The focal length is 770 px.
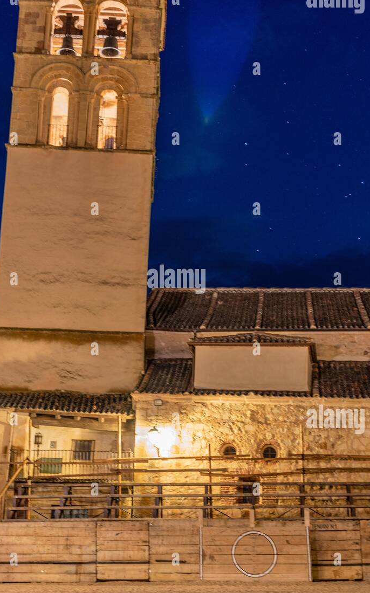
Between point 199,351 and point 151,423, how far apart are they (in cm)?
272

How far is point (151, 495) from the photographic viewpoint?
1891cm

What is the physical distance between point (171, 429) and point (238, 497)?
340 centimetres

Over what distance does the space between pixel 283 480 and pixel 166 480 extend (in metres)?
3.43

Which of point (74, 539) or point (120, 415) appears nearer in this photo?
point (74, 539)

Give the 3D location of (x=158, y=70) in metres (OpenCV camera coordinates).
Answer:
(-0.97, -8.15, 27.94)

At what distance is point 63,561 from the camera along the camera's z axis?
17.4 m

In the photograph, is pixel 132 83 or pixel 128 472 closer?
pixel 128 472

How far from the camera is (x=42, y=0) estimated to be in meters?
27.9

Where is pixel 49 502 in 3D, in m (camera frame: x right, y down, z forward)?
(-3.92, 5.98, 22.25)

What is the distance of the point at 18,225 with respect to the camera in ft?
86.2

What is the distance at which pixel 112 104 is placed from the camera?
28031mm

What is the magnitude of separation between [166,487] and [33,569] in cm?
613

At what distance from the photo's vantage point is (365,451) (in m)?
22.3

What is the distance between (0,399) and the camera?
2423cm

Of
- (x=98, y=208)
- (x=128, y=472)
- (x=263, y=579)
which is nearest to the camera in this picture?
(x=263, y=579)

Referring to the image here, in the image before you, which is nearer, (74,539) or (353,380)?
(74,539)

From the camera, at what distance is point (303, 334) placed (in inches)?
1024

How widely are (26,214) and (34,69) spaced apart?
5294 millimetres

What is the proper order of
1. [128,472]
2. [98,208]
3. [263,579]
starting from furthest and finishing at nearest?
[98,208] → [128,472] → [263,579]

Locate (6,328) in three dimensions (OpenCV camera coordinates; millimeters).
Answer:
(-5962, 1053, 25642)

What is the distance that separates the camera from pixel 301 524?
56.9 ft

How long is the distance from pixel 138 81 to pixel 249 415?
12.6 meters
